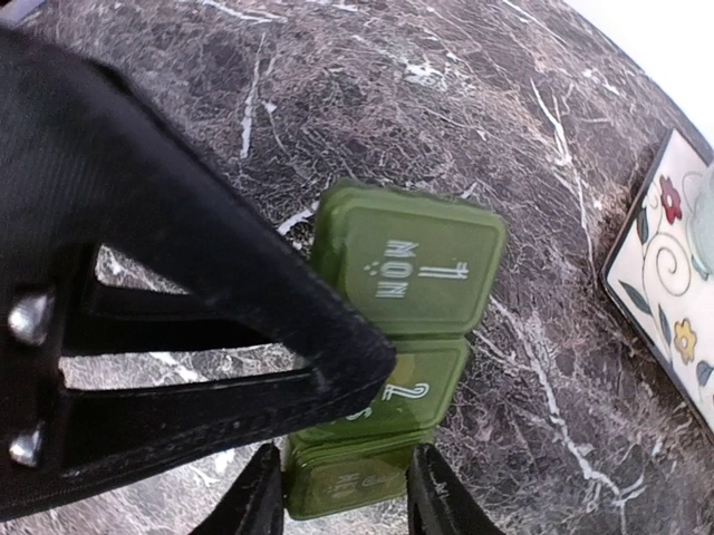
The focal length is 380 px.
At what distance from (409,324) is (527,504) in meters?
0.187

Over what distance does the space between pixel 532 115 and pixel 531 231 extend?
0.319ft

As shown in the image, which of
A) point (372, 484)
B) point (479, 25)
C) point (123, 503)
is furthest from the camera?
point (479, 25)

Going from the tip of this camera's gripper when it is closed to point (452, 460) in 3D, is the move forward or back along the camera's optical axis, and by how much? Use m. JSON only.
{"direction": "forward", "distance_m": 0.090}

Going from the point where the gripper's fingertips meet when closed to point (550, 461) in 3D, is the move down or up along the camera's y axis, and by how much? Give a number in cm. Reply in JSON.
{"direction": "down", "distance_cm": 6.3}

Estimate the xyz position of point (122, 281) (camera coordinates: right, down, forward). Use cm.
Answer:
(-13.0, 0.7, 19.6)

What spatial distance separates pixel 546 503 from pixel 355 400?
0.647 feet

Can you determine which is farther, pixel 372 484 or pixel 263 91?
pixel 263 91

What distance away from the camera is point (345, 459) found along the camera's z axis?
0.085 metres

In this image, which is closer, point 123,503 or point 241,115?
point 123,503

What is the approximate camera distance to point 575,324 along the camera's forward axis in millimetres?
209

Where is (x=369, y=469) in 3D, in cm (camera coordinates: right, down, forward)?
(0.6, 5.2, 8.9)

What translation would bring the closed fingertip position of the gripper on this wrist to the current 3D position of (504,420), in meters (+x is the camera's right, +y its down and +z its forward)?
(0.088, 0.034, 0.098)

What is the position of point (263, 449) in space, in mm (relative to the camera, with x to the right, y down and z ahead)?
(-21, 45, 87)

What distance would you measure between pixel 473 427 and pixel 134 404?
183mm

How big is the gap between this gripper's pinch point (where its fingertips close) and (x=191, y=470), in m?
0.127

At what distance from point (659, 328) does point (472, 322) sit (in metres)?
0.219

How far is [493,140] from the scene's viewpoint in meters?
0.237

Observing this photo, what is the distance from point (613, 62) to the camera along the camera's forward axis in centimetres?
28.1

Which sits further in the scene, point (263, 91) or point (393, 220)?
point (263, 91)

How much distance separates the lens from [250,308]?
47 mm

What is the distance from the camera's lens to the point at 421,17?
0.267 metres

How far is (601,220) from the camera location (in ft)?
0.754

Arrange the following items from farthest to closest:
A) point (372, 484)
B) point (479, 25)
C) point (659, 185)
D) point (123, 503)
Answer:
point (479, 25) > point (659, 185) > point (123, 503) > point (372, 484)

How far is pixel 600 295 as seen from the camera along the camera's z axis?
0.705 ft

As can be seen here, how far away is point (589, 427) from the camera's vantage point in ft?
0.630
